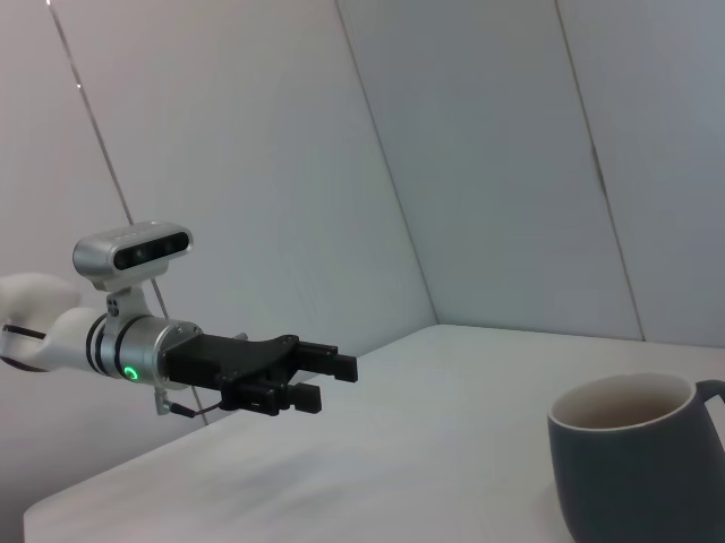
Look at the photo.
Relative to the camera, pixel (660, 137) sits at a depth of 60.9cm.
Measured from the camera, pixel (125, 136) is 86.6cm away.
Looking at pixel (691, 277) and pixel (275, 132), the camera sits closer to pixel (691, 277).
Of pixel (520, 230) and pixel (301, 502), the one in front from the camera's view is pixel (301, 502).
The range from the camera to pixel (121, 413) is 86.1cm.
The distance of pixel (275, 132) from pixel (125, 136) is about 19.6cm.
